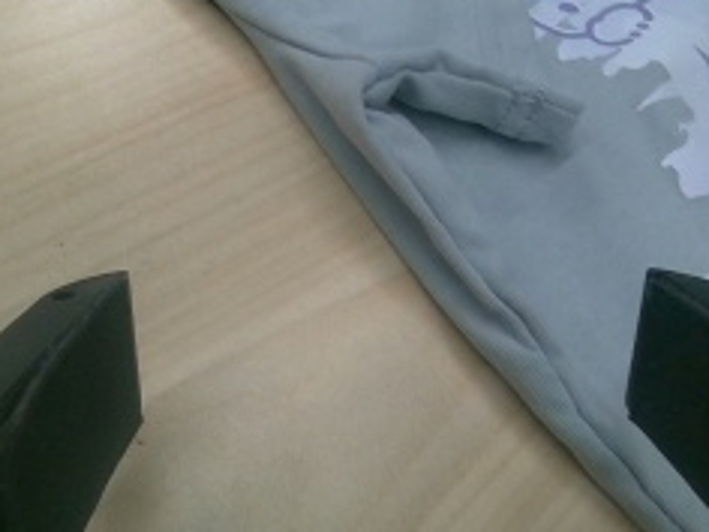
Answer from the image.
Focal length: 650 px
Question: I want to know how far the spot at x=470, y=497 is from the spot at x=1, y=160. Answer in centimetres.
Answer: 12.0

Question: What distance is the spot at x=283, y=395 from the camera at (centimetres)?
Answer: 12.3

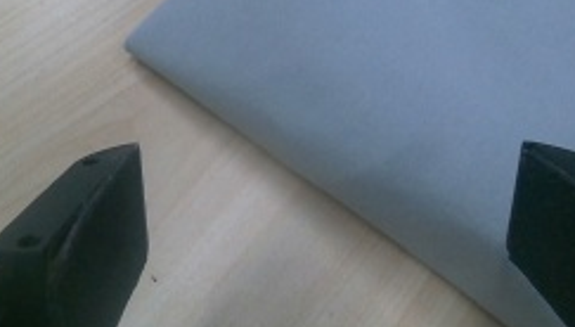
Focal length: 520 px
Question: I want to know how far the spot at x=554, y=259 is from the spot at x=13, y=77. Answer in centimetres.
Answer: 17.9

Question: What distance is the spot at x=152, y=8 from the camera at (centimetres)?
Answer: 20.1

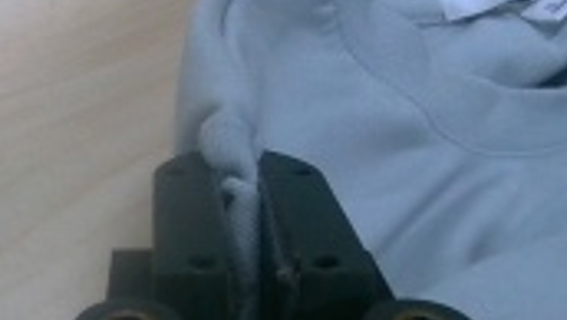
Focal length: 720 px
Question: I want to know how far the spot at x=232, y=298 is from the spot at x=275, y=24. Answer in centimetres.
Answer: 11.0

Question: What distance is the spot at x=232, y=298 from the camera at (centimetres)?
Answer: 8.5

